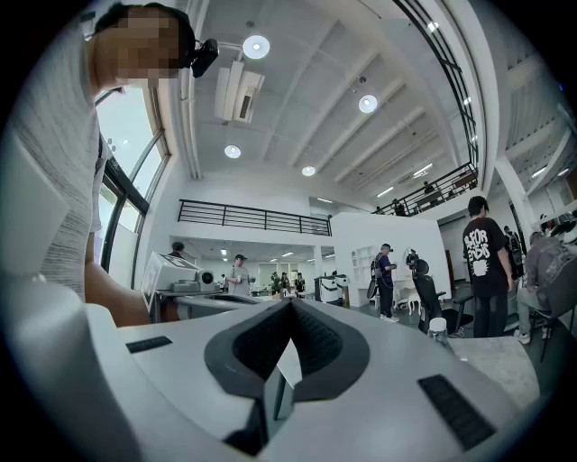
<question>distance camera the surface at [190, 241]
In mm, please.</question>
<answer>About 4281mm from the camera.</answer>
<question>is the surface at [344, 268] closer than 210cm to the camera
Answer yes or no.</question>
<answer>no</answer>
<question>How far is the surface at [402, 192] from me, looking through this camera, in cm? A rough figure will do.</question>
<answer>It's 655cm away.</answer>
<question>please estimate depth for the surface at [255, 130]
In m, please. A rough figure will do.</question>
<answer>It's about 4.21m away.</answer>
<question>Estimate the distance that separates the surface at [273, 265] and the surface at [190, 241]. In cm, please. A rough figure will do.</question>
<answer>Around 411cm.</answer>
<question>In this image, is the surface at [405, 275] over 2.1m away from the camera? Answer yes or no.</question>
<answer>yes</answer>
